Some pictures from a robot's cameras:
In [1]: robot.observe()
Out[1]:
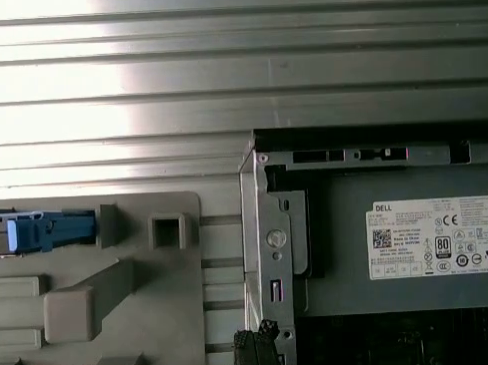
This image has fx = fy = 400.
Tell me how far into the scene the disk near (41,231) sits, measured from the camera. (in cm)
~22.3 cm
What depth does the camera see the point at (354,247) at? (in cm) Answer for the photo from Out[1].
~21.6 cm
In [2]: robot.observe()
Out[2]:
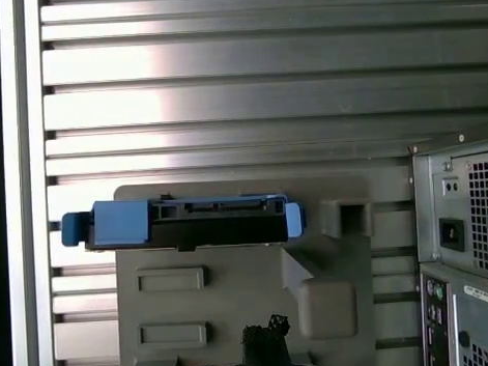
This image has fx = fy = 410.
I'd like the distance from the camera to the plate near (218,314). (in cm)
~34.5 cm
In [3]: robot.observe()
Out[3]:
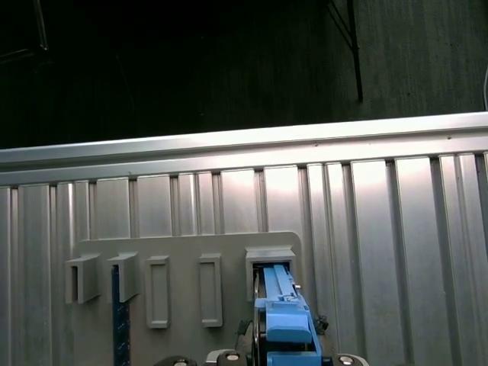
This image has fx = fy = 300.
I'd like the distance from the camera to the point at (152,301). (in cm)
~25.6 cm
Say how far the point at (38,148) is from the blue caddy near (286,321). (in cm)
~27.7 cm
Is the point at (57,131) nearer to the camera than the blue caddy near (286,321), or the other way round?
the blue caddy near (286,321)
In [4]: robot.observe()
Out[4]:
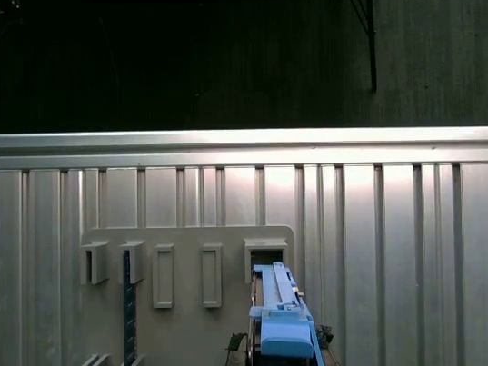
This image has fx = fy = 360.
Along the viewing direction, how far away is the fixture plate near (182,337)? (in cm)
~34.2 cm
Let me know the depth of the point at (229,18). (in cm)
~116.8 cm
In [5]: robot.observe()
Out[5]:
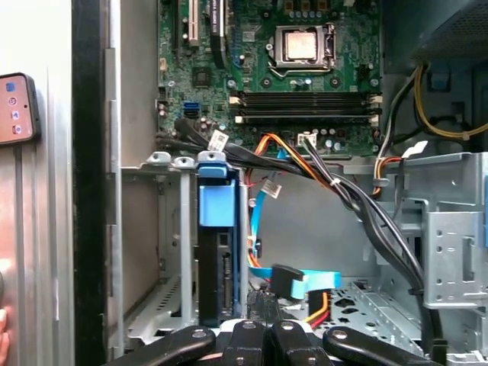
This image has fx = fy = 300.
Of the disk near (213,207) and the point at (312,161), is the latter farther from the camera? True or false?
true
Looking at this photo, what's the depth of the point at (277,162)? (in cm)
~28.4 cm
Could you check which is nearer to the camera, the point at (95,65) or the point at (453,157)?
the point at (95,65)
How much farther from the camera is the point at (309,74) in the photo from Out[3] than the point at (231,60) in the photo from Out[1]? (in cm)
66.8 cm
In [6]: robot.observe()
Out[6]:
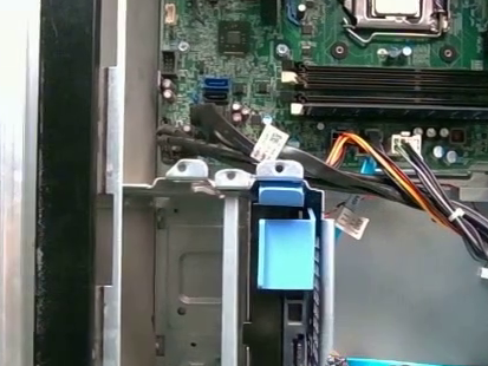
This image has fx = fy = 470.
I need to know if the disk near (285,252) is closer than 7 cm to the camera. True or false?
false
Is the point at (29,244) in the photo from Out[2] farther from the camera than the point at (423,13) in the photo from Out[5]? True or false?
true
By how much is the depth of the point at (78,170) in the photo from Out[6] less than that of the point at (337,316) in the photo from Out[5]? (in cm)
11.3 cm
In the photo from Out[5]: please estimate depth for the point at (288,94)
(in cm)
~32.5 cm
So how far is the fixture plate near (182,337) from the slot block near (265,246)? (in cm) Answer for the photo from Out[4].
~12.4 cm
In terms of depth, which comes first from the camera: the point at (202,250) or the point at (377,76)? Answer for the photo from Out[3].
the point at (202,250)
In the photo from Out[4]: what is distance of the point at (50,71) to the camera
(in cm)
~119.8 cm
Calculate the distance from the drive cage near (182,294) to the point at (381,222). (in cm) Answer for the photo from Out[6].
~14.9 cm
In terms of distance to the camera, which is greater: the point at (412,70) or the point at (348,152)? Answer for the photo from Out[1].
the point at (412,70)
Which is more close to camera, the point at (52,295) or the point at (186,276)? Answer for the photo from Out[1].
the point at (52,295)
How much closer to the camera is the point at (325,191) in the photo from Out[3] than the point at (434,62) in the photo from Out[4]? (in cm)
84.9 cm
